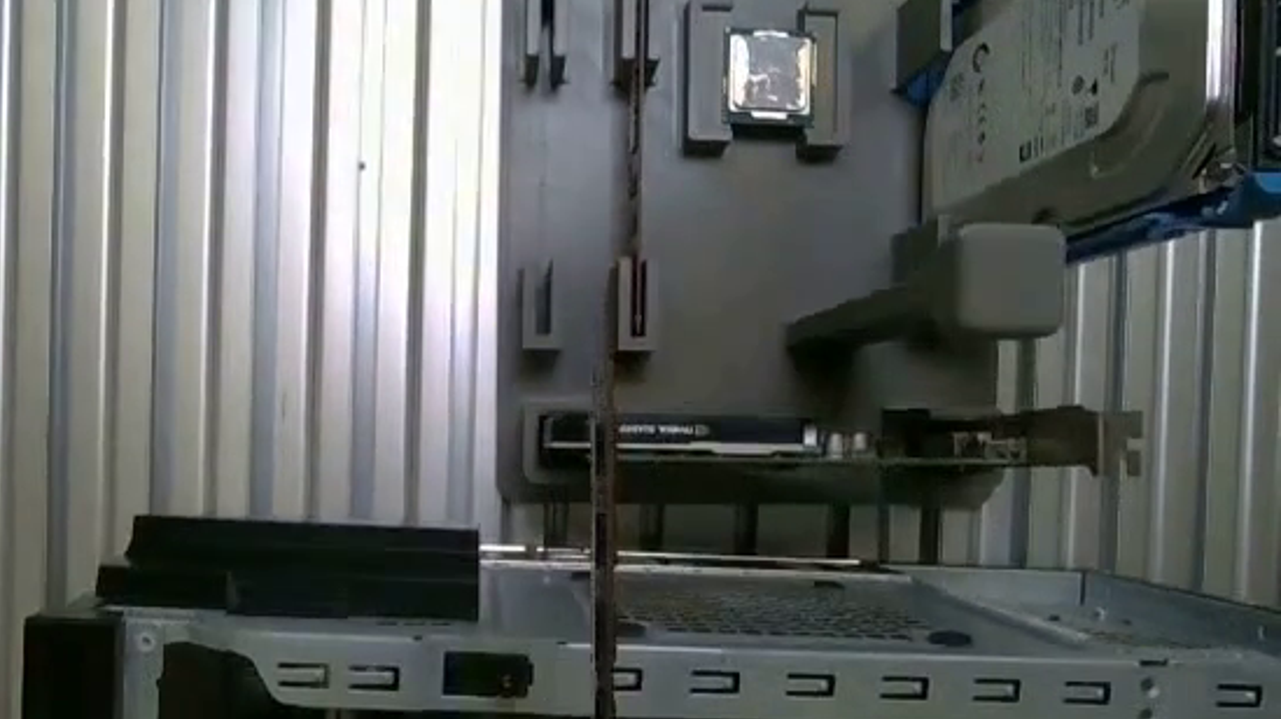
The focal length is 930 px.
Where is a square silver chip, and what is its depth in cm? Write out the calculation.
Pixel: (771, 61)
Edge pixels: (770, 31), (770, 122)
Size in pixels = 122 − 31 = 91 px
True size ≈ 3.5 cm
Depth = focal length × true size / size in pixels = 930 × 3.5 / 91 = 35.8 cm
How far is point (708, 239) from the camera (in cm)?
36.5
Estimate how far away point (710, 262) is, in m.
0.366
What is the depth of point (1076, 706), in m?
0.211
